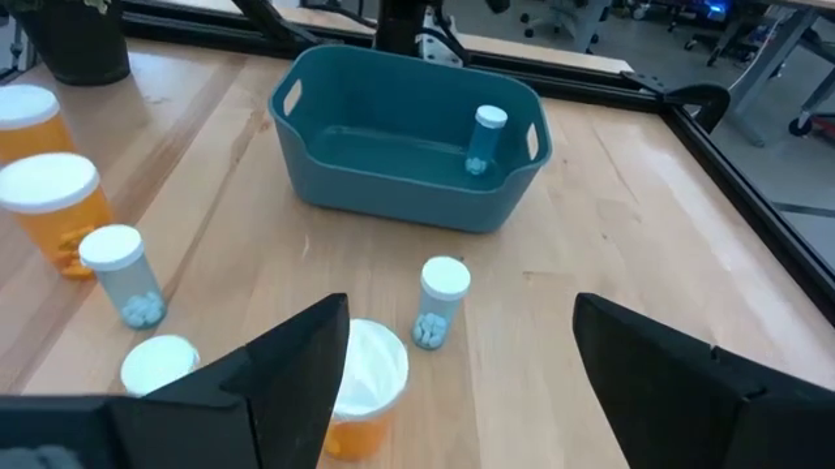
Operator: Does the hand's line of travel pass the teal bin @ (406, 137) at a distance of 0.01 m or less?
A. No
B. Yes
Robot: A
